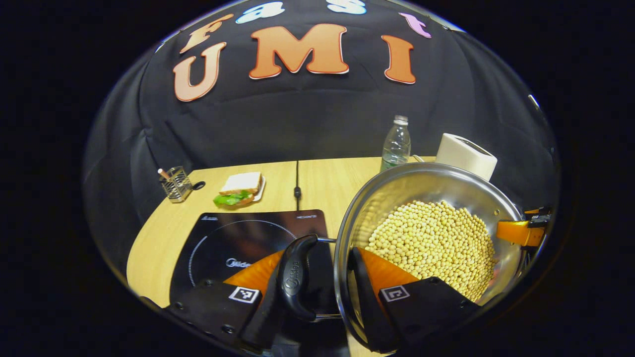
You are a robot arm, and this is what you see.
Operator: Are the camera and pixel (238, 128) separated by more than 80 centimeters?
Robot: no
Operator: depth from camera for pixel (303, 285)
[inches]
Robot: 3.1 inches.
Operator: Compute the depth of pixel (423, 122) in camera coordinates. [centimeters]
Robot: Close to 49.8 centimeters.
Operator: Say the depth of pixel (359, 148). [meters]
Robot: About 0.612 meters from the camera.
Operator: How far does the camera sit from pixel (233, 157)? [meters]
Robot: Roughly 0.634 meters from the viewpoint.
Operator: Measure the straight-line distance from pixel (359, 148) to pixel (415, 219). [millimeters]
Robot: Roughly 474 millimeters.
